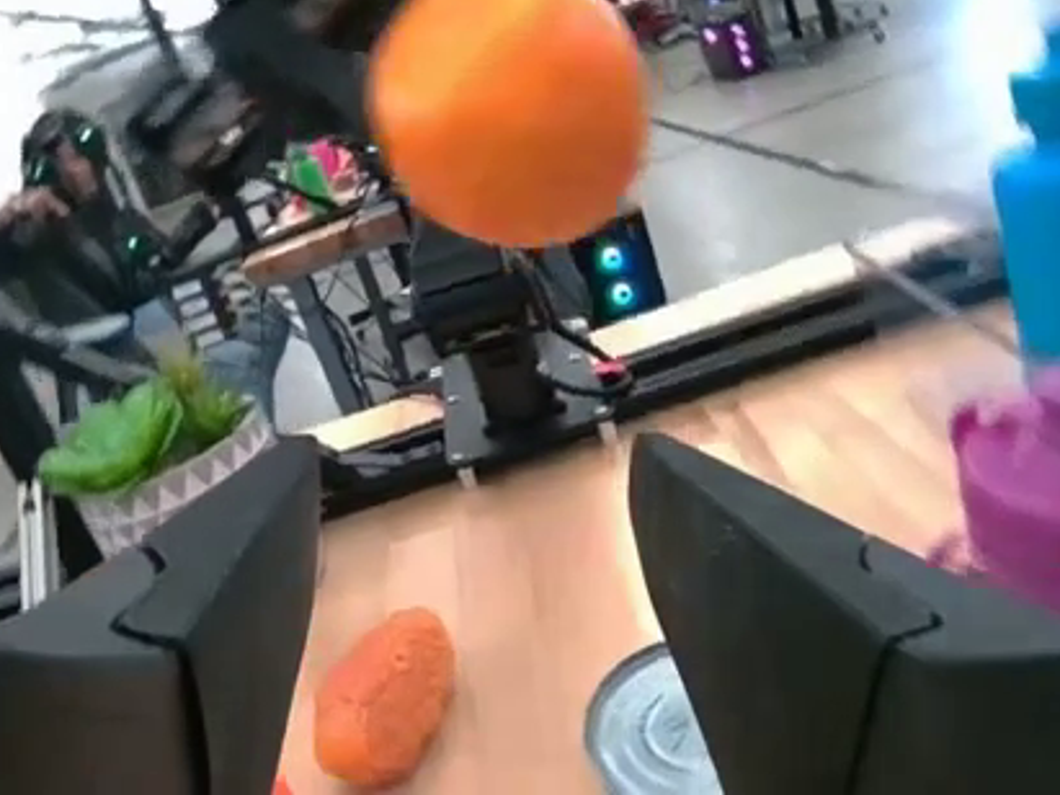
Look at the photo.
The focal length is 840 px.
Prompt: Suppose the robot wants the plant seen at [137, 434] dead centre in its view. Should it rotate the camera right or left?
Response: left

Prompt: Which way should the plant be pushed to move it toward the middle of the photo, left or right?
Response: right

